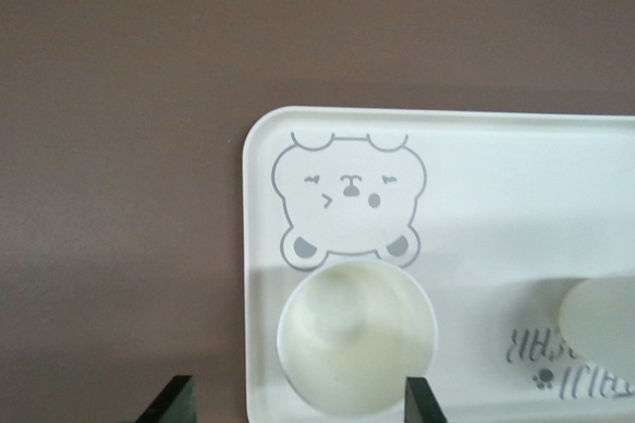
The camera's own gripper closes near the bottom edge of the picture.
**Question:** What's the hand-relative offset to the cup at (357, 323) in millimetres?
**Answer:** right by 31 / up by 2 / forward by 112

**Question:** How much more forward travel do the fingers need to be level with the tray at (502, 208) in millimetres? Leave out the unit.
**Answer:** 134

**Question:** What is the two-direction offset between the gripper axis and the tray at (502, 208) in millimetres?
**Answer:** right by 132 / up by 76

